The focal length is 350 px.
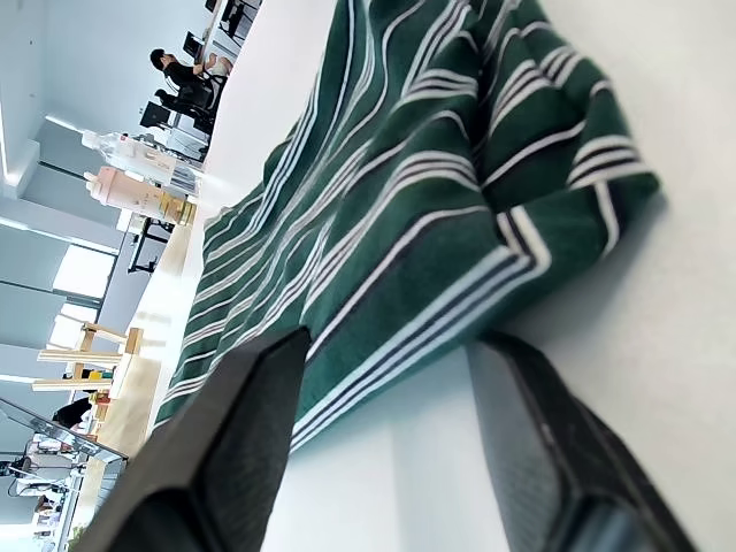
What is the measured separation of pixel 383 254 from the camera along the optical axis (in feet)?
0.304

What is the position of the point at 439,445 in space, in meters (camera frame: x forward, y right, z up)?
(0.102, 0.018, -0.042)

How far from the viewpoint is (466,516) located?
0.296 ft

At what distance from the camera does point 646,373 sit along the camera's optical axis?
73 millimetres

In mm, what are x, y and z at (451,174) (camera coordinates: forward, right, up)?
(86, 18, 31)

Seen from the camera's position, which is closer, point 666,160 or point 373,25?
point 666,160

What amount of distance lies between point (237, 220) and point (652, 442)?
0.303 meters

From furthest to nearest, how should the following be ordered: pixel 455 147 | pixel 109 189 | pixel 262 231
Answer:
pixel 109 189 > pixel 262 231 > pixel 455 147

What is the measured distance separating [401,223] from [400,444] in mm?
72

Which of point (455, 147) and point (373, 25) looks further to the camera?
point (373, 25)

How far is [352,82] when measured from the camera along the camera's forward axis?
19.8 cm

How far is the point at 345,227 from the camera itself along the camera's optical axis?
0.123 m

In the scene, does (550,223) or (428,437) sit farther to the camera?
(428,437)

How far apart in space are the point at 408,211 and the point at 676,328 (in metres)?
0.062

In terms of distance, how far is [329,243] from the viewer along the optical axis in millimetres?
124

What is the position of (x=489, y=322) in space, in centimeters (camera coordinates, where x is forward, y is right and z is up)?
(8.4, 2.7, -0.5)

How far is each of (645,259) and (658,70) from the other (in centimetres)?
4.9

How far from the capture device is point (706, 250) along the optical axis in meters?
0.070

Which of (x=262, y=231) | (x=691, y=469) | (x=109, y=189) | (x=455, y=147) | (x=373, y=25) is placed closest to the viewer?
(x=691, y=469)

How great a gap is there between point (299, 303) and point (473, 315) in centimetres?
8.5

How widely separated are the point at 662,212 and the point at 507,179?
34mm

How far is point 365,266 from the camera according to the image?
9.8cm

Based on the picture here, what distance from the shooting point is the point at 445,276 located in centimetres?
8.2
